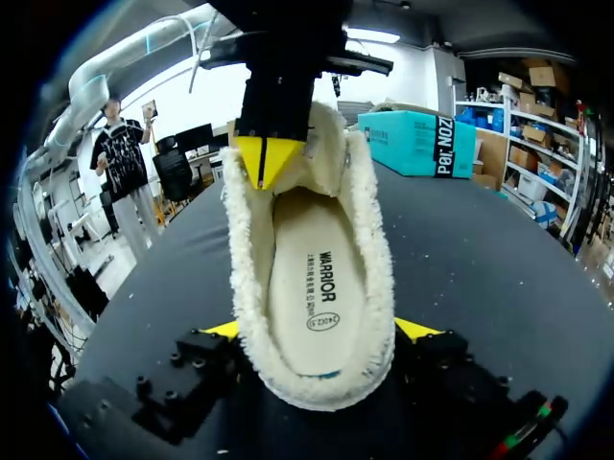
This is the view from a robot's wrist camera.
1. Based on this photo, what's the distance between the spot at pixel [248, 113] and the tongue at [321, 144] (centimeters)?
About 5.4 cm
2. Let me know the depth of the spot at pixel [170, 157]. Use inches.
About 66.7 in
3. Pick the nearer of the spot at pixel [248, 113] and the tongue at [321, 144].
The spot at pixel [248, 113]
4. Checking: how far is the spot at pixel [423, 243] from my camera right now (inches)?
About 7.4 in
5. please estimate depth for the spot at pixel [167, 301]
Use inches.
About 5.5 in
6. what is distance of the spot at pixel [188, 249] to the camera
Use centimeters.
About 21.1 cm
